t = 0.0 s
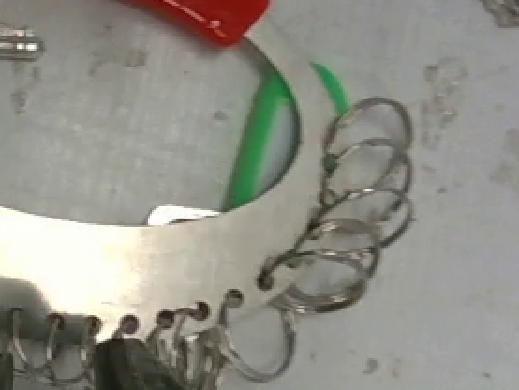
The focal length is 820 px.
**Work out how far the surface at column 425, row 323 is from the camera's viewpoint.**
20.7 cm

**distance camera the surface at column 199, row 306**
18.6 cm

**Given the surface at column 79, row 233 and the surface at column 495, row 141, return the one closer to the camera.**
the surface at column 79, row 233

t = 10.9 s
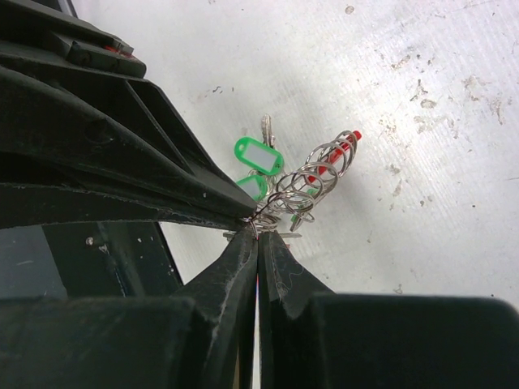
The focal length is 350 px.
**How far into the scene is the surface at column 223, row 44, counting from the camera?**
32.0 cm

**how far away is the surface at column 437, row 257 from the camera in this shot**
26.7 cm

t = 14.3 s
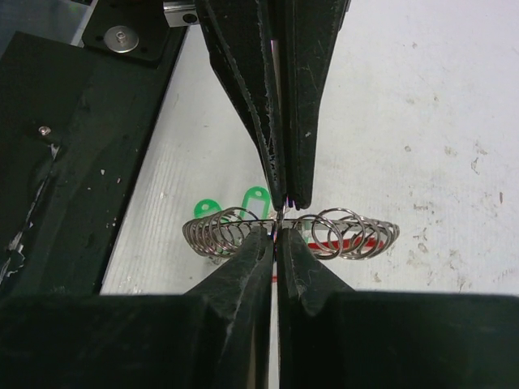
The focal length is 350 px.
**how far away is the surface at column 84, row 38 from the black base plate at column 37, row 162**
12.3 cm

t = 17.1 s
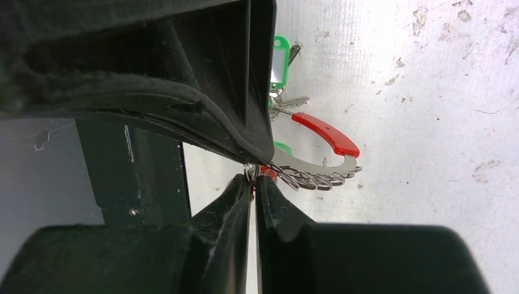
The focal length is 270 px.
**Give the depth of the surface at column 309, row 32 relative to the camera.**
23.7 cm

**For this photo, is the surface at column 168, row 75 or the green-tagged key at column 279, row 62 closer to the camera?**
the surface at column 168, row 75

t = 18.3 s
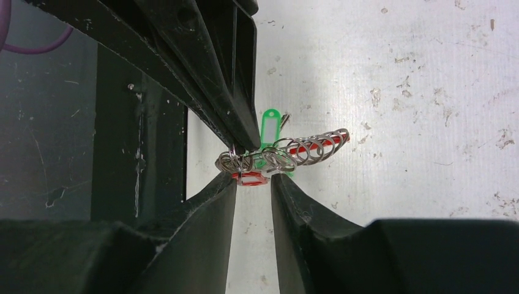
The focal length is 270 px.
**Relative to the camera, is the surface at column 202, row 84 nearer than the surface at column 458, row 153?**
yep

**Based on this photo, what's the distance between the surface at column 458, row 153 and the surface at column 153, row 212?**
35.8 cm

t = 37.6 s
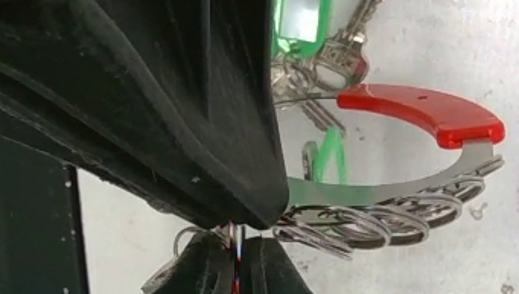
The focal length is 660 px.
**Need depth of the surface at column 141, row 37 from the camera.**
9.7 cm

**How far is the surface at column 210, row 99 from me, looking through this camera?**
11.6 cm

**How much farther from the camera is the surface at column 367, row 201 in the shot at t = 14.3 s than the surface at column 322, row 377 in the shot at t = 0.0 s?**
12.3 cm

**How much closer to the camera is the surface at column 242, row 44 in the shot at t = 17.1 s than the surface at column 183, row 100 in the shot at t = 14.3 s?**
23.3 cm

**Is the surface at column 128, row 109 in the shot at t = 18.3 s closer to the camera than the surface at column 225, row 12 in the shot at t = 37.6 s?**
nope

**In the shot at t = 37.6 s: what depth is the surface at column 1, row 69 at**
8.1 cm

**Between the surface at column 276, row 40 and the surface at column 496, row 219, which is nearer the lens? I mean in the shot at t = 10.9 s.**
the surface at column 496, row 219

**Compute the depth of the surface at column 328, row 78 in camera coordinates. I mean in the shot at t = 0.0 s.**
20.0 cm

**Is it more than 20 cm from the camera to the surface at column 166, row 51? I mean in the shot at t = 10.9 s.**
yep

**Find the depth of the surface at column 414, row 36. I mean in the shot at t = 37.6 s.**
25.9 cm

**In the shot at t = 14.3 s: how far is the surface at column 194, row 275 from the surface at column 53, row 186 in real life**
13.2 cm

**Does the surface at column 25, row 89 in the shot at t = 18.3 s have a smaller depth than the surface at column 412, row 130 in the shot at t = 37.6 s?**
nope

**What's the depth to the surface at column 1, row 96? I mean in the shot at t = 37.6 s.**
8.8 cm

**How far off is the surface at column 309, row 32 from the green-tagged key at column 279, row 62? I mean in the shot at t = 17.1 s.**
3.6 cm

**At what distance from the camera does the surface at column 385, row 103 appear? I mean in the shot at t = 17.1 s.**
24.4 cm

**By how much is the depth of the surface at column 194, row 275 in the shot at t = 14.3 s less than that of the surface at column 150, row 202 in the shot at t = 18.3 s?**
6.1 cm

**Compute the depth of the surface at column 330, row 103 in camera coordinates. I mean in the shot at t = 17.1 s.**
25.4 cm

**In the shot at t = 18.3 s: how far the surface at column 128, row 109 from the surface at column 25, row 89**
18.2 cm

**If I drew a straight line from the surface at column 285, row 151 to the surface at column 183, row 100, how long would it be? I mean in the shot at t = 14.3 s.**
23.0 cm

